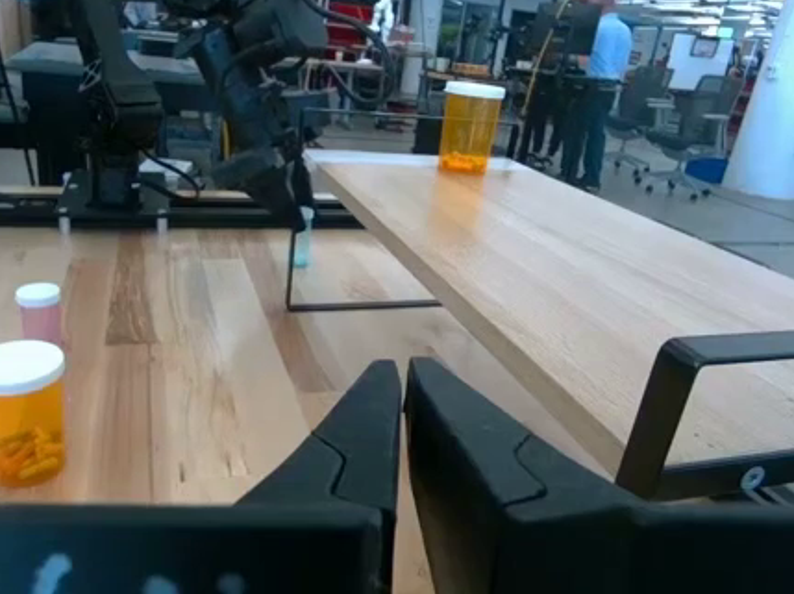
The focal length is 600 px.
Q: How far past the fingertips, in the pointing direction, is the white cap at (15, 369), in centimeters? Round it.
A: 17 cm
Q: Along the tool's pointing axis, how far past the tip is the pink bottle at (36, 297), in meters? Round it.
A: 0.27 m
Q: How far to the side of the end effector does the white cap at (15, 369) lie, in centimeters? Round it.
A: 18 cm left
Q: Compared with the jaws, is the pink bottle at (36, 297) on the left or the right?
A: left
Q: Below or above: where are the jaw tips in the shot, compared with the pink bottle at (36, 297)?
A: below
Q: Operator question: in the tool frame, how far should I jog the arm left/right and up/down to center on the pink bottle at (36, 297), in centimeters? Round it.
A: 21 cm left, then 9 cm down
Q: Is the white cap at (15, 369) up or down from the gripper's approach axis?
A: down
